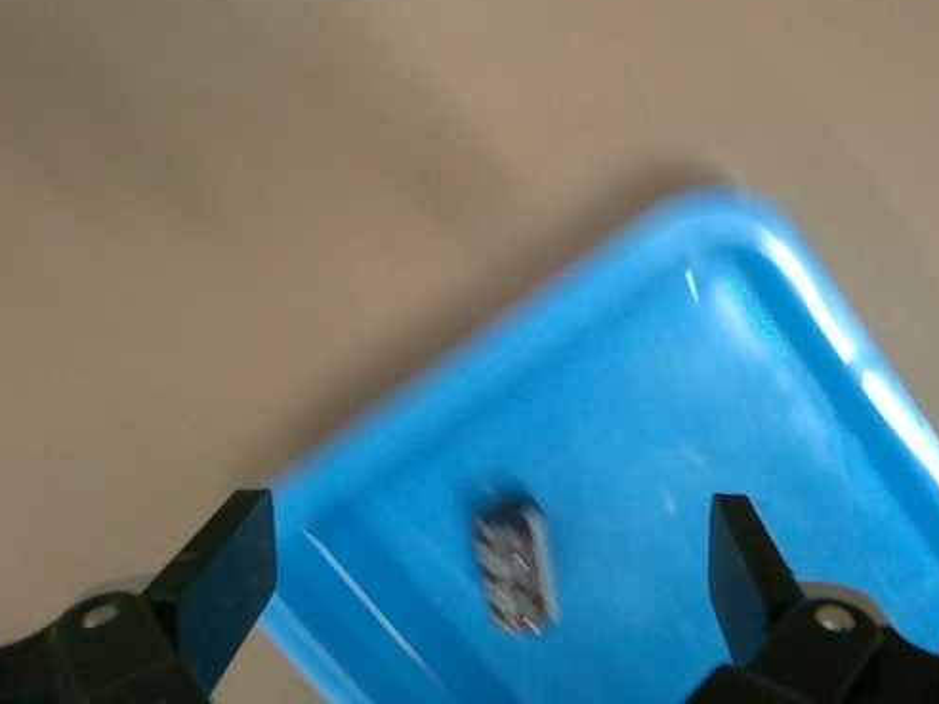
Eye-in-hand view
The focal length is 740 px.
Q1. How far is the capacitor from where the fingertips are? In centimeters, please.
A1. 16.3 centimetres

